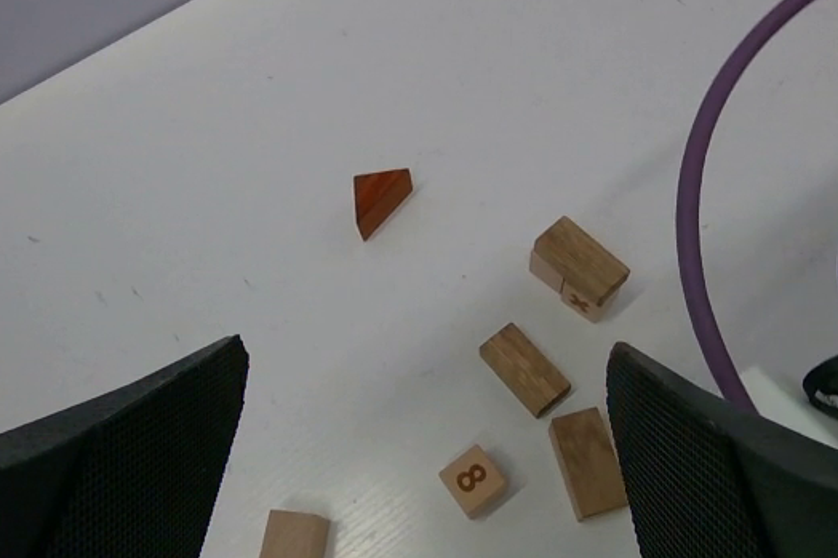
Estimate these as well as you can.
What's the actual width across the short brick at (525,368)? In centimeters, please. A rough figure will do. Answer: Around 3 centimeters.
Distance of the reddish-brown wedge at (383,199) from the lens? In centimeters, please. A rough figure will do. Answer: Around 47 centimeters.
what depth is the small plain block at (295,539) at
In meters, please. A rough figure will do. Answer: Around 0.36 meters.
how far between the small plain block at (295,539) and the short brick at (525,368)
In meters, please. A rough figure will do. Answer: Around 0.18 meters.
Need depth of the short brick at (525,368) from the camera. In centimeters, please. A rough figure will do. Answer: Around 41 centimeters.
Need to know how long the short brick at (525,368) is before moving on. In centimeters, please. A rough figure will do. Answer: Around 6 centimeters.
